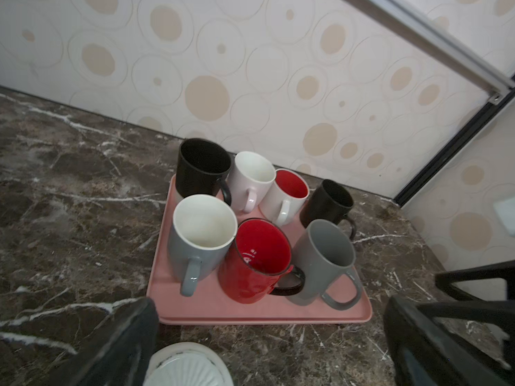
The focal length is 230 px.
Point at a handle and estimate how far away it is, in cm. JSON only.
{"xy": [339, 305], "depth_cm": 35.9}
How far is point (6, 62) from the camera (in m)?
0.45
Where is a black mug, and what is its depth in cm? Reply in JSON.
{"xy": [205, 161], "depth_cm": 42.1}
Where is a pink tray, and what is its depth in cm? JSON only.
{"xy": [210, 308], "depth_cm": 31.8}
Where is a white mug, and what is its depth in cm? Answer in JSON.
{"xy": [251, 167], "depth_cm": 45.3}
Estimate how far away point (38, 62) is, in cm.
45.7
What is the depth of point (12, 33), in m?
0.42
